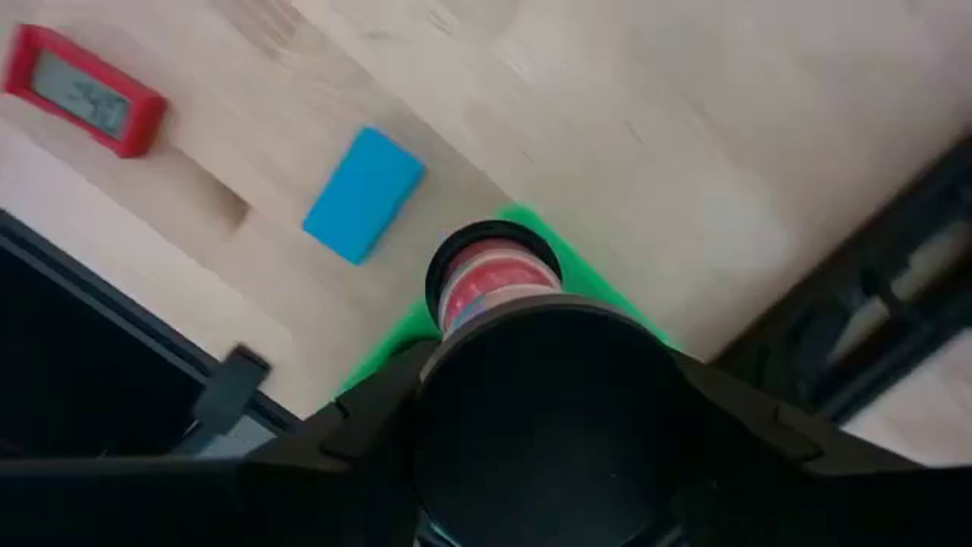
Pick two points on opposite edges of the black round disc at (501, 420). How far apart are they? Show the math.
True span ≈ 3.9 cm
Edge pixels: (416, 420), (659, 420)
Span in the image = 659 − 416 = 243 px
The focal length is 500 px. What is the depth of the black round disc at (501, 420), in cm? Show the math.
Depth = focal length × true span / span in the image = 500 × 3.9 / 243 = 8.0 cm
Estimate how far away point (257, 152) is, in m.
0.26
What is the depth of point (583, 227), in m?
0.27
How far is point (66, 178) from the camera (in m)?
0.27
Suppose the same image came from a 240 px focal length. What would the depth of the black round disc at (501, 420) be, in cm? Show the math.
Depth = focal length × true span / span in the image = 240 × 3.9 / 243 = 3.9 cm
